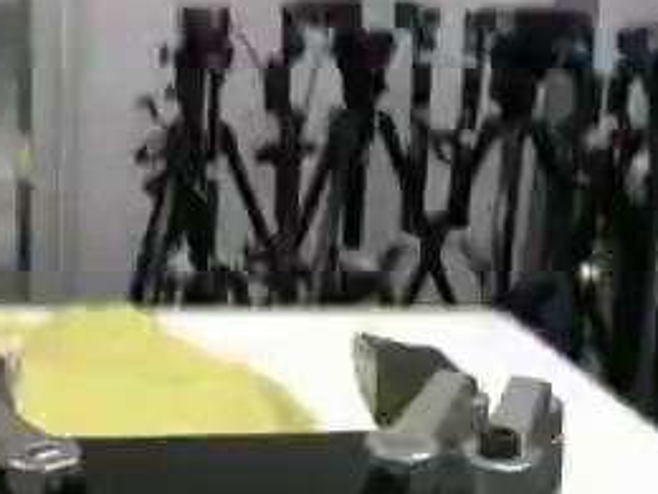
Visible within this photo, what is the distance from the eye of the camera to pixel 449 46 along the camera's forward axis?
1789 mm

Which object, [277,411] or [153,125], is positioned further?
[153,125]

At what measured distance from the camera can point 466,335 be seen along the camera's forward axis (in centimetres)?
74.3

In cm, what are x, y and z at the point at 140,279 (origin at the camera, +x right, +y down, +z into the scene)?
(-34.1, 6.0, 149.0)

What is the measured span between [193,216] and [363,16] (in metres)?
0.422

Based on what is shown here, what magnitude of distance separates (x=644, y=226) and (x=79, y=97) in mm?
1031

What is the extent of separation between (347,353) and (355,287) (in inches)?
28.72

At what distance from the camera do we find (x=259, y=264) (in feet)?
4.400

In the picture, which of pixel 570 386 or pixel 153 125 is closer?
pixel 570 386

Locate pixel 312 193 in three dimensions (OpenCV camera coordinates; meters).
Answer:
(-0.031, -0.087, 1.387)

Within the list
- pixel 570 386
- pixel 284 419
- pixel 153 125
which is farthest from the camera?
pixel 153 125

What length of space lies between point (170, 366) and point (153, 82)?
1123 millimetres

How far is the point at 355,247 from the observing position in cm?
142.9

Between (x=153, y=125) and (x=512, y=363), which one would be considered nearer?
(x=512, y=363)

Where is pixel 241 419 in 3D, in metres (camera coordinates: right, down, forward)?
(-0.059, 0.112, 0.555)

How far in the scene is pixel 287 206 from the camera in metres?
1.325

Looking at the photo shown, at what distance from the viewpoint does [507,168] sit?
1.429 m

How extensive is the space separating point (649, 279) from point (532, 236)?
18.5cm

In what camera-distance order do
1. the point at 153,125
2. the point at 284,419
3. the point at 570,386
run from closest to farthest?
the point at 284,419
the point at 570,386
the point at 153,125

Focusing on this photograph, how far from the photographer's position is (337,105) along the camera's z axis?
1.446 metres

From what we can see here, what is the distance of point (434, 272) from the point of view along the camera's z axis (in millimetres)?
1463

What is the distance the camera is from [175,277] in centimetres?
124.4

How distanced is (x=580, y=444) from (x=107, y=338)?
342 millimetres
